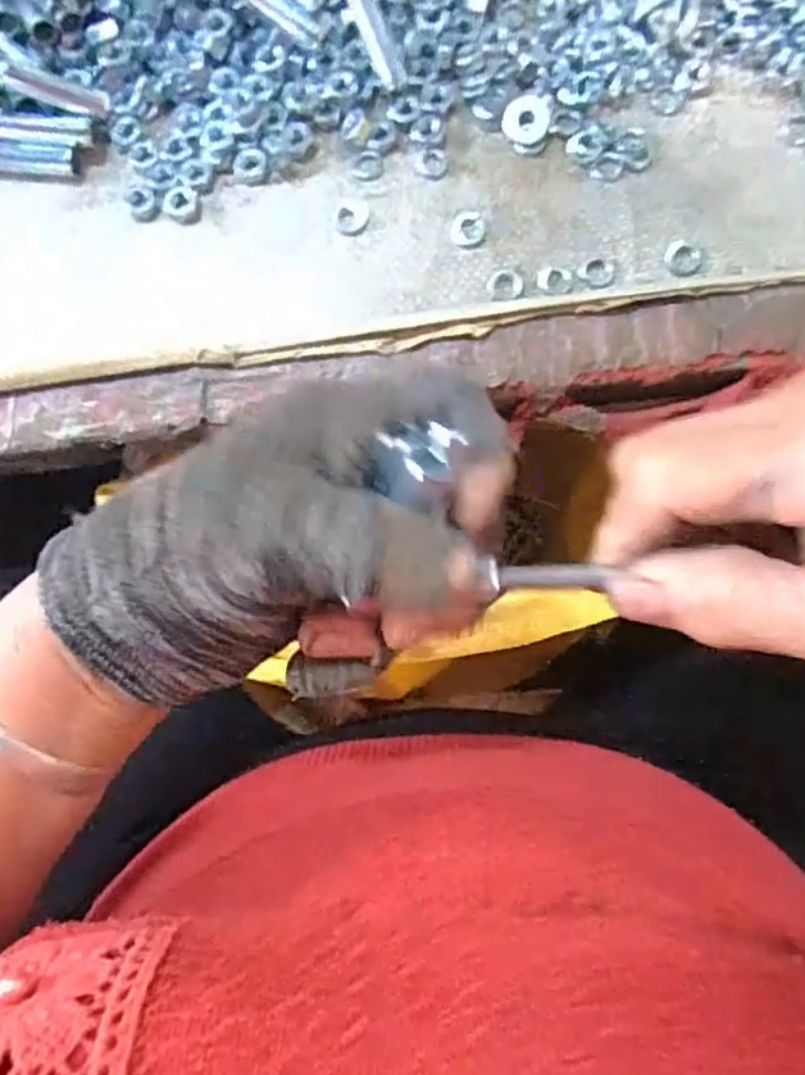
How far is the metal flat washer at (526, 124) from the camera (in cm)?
32.4
